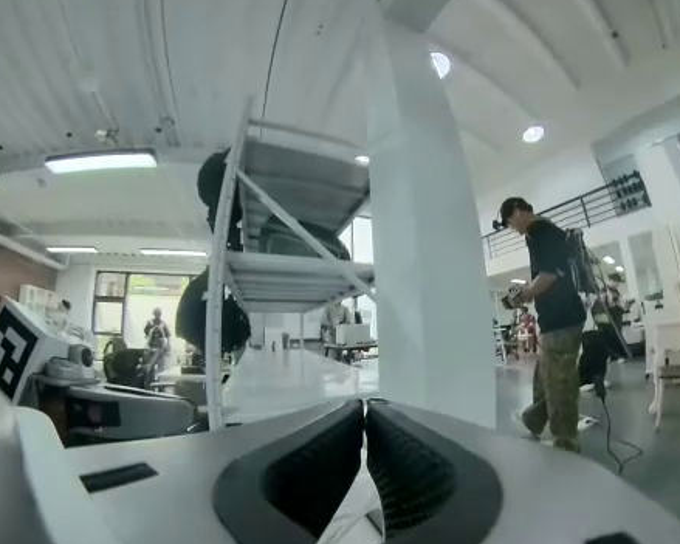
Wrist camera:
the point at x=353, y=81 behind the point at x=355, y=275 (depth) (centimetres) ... 42.5
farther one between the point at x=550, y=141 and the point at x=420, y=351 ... point at x=550, y=141
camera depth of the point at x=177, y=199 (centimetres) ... 266.5
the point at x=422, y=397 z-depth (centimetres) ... 44.0
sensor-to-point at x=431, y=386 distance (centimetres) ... 43.5
